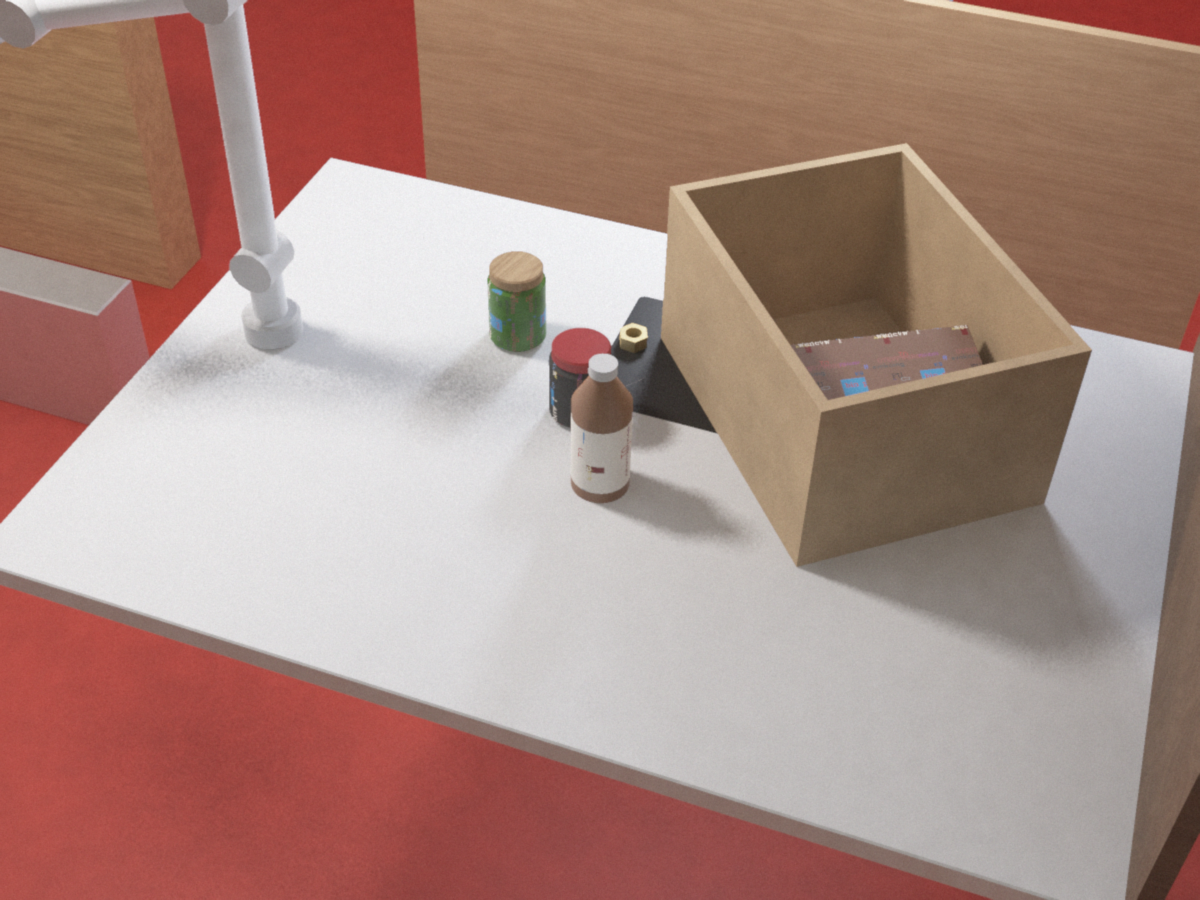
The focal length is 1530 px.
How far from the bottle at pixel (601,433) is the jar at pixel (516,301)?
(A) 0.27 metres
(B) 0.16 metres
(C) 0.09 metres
A
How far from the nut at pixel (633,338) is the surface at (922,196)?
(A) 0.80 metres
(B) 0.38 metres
B
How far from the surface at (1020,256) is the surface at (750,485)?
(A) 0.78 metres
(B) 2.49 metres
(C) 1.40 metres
A
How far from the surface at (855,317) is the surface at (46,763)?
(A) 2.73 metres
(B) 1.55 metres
B
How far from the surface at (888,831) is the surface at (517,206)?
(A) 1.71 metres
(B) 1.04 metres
B
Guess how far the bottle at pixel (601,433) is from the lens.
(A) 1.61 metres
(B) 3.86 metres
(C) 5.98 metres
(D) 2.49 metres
A
